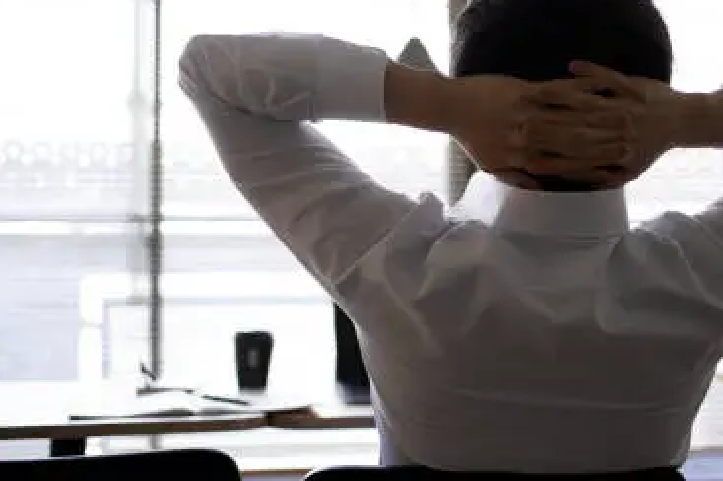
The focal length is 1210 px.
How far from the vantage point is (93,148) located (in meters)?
4.04

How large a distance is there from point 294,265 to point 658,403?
318 centimetres

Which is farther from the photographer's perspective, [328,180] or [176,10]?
[176,10]

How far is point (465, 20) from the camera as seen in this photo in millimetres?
1093

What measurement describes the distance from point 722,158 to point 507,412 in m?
3.57

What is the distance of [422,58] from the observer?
3.41m

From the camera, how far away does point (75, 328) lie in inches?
159

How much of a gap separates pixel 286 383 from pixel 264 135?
2696 millimetres

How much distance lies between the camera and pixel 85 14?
405 cm

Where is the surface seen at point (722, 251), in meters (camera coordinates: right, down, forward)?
(0.32, 0.01, 1.05)

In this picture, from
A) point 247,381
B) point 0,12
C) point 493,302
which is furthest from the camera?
point 0,12

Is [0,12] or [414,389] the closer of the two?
[414,389]

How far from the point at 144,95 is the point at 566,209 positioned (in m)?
3.18

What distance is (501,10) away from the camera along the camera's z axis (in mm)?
1052

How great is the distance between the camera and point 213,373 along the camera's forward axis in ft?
13.5

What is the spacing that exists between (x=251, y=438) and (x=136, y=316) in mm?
565

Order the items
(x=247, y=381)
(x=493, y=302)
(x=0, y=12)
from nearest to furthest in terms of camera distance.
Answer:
1. (x=493, y=302)
2. (x=247, y=381)
3. (x=0, y=12)

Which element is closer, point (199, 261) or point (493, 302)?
point (493, 302)

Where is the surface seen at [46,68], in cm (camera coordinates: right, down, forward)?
(-104, -57, 402)

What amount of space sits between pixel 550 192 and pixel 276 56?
27cm

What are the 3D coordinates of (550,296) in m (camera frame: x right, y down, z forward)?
(0.16, 0.05, 1.01)

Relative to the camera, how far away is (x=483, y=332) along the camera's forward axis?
1.01 meters

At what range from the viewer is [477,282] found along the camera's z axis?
1012 mm
